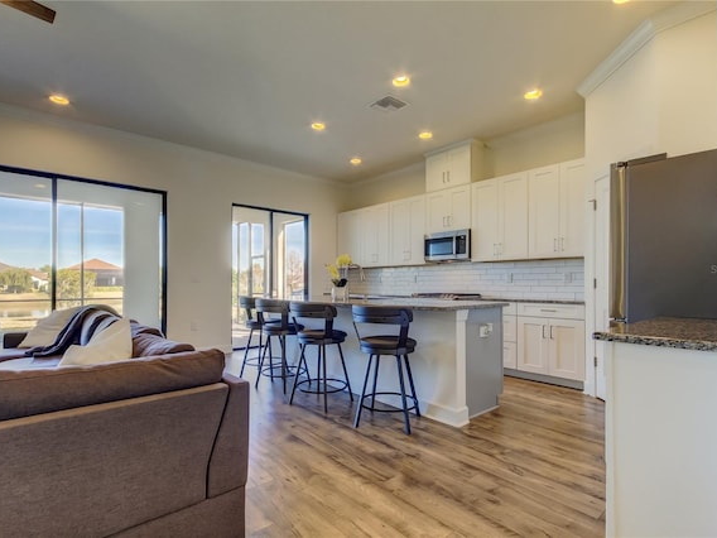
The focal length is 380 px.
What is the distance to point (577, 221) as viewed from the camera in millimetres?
4100

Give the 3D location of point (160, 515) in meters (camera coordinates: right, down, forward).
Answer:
(-0.73, 0.92, 1.39)

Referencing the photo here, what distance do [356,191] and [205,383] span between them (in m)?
6.38

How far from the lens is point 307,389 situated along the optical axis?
3.83 m

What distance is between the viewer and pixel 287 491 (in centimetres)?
202

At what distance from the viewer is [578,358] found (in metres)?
3.94

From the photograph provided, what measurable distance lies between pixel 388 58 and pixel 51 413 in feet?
10.8

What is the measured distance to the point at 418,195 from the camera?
6240 mm

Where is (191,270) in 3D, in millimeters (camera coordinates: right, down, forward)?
(-2425, 26, 5435)

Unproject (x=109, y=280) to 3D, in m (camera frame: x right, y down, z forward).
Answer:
(-3.33, 0.16, 4.99)

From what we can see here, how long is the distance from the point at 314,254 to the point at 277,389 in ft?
11.2

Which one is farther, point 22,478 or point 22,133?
point 22,133

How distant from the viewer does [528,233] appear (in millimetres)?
4547

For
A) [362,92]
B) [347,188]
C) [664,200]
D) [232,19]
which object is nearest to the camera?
[664,200]

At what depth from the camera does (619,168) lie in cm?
231

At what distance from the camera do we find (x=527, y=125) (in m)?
4.75

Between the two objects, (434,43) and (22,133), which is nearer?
(434,43)

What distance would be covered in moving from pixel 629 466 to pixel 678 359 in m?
0.38

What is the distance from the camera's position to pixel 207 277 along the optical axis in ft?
18.4

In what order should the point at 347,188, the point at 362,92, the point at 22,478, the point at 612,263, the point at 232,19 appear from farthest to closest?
the point at 347,188 → the point at 362,92 → the point at 232,19 → the point at 612,263 → the point at 22,478

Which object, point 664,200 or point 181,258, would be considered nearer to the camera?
point 664,200

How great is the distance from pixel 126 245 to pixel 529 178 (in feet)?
17.4

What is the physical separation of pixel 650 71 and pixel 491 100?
1397 millimetres
